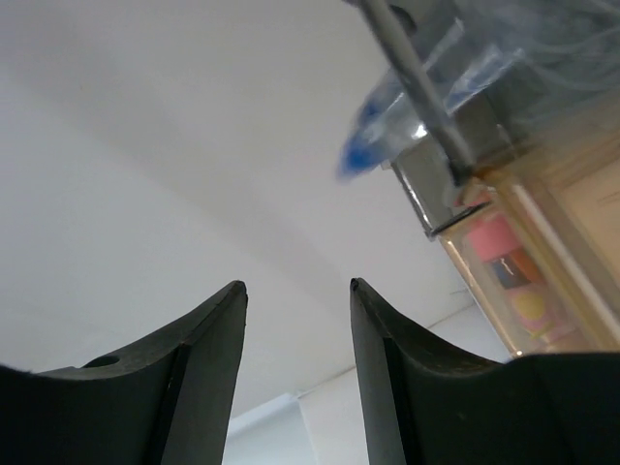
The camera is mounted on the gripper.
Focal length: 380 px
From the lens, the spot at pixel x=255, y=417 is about 109.3 centimetres away.
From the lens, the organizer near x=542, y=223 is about 6.8 centimetres away.
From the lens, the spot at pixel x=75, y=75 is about 31.2 centimetres away.
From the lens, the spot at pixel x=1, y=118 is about 32.0 centimetres away.
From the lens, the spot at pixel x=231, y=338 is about 11.8 centimetres away.
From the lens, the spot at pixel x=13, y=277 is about 45.4 centimetres away.
